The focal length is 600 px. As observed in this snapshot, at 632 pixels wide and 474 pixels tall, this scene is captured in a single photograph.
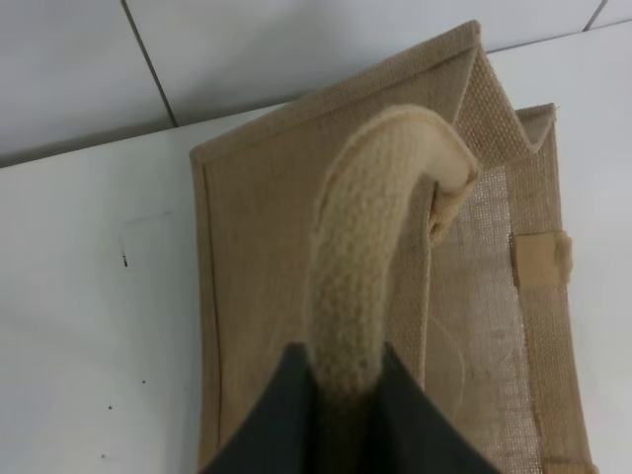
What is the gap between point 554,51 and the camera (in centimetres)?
48.8

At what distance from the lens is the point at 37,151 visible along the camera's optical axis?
51.1 centimetres

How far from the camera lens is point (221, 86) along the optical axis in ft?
1.52

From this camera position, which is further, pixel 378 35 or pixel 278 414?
pixel 378 35

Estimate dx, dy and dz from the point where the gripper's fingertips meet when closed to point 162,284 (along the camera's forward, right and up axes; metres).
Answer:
(0.368, -0.134, -0.006)

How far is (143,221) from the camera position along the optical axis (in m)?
0.50

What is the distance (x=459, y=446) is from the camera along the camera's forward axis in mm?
84

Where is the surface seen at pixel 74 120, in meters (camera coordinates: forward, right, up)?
(0.473, -0.193, 0.094)

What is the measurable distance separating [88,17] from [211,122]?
0.583 ft

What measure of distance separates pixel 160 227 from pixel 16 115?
13.4 cm

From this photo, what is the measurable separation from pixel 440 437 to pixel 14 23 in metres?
0.36

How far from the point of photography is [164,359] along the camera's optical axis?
47.8 centimetres

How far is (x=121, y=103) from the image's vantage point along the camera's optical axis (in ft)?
1.51

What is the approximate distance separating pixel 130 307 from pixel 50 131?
15.4 cm

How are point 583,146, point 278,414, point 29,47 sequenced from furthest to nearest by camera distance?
point 583,146
point 29,47
point 278,414

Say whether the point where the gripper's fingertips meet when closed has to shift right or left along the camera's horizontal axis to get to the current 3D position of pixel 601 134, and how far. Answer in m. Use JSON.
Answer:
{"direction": "right", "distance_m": 0.217}

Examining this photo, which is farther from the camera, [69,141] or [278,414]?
[69,141]

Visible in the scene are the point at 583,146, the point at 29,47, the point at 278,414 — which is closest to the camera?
the point at 278,414

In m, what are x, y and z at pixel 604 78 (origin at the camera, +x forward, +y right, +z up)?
(0.485, 0.227, 0.130)

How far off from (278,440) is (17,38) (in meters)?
0.36

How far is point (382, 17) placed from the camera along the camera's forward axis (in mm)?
417

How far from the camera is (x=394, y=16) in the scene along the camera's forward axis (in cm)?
41.9

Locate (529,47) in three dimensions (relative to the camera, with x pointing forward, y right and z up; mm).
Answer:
(488, 168, 156)

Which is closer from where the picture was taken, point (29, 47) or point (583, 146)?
point (29, 47)

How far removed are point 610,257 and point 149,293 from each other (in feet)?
1.18

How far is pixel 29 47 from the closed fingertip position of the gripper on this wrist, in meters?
0.34

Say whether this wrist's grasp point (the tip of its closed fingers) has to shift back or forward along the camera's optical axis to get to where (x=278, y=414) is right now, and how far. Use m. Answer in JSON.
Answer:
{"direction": "back", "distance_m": 0.031}
